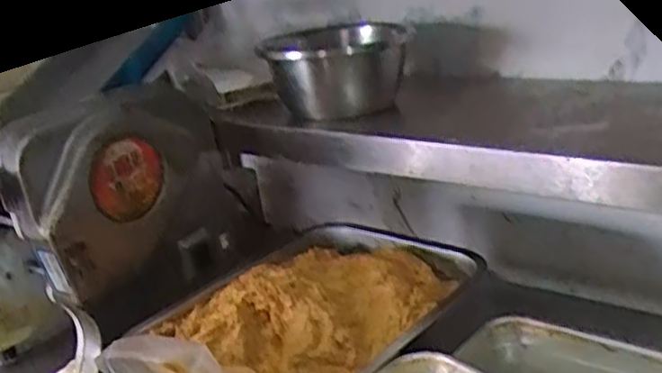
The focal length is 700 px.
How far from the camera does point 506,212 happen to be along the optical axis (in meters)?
1.08

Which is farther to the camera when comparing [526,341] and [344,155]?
[344,155]

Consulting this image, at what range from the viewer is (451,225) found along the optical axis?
46.41 inches

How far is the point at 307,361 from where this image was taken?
707 millimetres

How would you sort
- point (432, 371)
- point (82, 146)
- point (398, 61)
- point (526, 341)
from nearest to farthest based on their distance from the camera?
point (432, 371) < point (526, 341) < point (82, 146) < point (398, 61)

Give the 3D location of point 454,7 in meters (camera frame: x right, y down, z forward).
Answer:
(0.175, -0.252, 0.995)

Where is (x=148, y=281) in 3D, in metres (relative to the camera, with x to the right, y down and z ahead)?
(-0.241, 0.126, 0.933)

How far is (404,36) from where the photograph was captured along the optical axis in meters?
0.91

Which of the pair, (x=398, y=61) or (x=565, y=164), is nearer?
(x=565, y=164)

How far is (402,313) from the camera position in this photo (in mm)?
742

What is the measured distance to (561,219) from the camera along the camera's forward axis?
1.02 meters

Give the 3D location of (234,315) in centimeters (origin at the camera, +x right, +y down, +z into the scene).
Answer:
(-10.1, 13.5, 73.6)

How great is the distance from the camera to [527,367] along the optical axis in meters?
0.71

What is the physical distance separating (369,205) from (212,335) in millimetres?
645

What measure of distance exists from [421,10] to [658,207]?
55.9 centimetres

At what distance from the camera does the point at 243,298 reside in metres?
0.73

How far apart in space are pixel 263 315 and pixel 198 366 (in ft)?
0.62

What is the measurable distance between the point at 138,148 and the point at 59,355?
392 millimetres

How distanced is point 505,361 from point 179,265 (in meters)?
0.46

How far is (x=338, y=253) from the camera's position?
0.91m

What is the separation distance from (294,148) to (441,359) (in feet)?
1.30

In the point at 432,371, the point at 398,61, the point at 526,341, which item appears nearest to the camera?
the point at 432,371

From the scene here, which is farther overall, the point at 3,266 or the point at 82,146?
the point at 3,266
